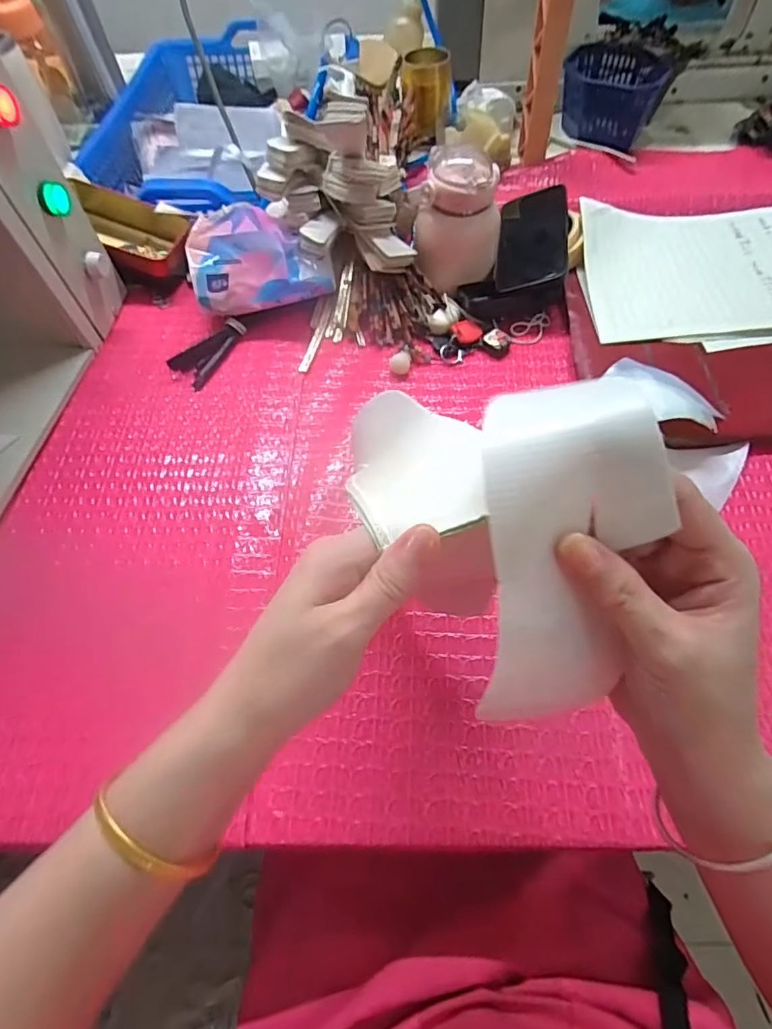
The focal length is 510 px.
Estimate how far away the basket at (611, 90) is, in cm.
68.1
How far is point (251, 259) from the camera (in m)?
0.523
